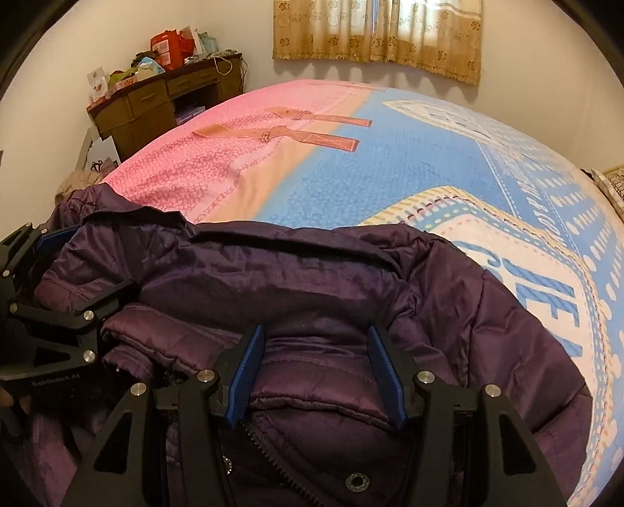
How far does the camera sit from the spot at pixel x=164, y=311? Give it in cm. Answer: Approx. 12.6 centimetres
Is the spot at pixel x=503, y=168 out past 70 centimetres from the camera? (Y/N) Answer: N
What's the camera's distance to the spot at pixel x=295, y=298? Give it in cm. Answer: Approx. 12.1 centimetres
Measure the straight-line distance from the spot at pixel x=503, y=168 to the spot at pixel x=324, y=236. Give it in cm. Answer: Approx. 38.2 centimetres
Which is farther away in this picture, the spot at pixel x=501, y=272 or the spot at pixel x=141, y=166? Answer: The spot at pixel x=141, y=166
